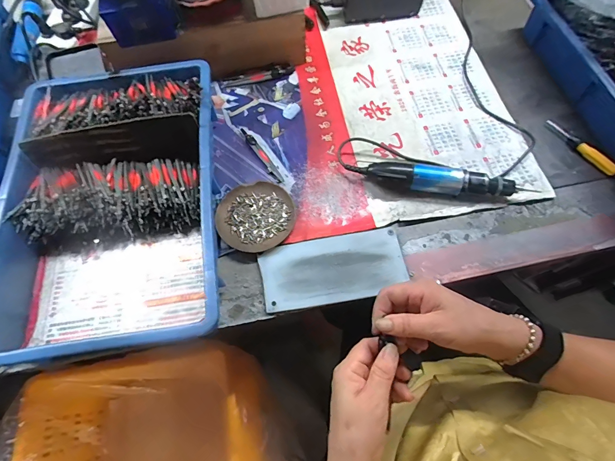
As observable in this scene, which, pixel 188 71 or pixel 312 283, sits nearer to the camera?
pixel 312 283

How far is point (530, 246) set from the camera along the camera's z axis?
48.5 centimetres

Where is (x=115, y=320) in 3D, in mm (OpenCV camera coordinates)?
(-256, 121, 454)

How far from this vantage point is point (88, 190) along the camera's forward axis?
47.5 cm

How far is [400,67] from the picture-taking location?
2.104 feet

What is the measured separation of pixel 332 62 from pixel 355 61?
0.044 meters

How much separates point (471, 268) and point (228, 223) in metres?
0.352

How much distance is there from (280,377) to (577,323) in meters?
0.997

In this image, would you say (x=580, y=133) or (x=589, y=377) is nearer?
(x=589, y=377)

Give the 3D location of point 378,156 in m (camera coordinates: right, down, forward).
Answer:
(0.118, -0.123, 0.564)

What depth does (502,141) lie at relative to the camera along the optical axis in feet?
1.847

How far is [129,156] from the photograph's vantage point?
52.7cm

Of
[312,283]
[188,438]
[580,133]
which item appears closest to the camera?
[312,283]

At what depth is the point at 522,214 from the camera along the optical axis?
50.6cm

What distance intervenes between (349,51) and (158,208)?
0.472 meters

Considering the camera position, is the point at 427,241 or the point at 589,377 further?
the point at 427,241

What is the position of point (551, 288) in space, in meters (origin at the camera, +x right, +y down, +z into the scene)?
(0.780, 0.185, 1.085)

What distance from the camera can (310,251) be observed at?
19.07 inches

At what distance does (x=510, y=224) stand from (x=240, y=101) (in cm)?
49.3

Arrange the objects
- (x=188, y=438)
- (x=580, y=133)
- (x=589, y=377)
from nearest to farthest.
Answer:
(x=589, y=377)
(x=580, y=133)
(x=188, y=438)

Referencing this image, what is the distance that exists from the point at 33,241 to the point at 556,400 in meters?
0.646

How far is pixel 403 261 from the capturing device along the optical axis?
1.554 ft

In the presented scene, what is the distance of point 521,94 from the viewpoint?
23.37 inches
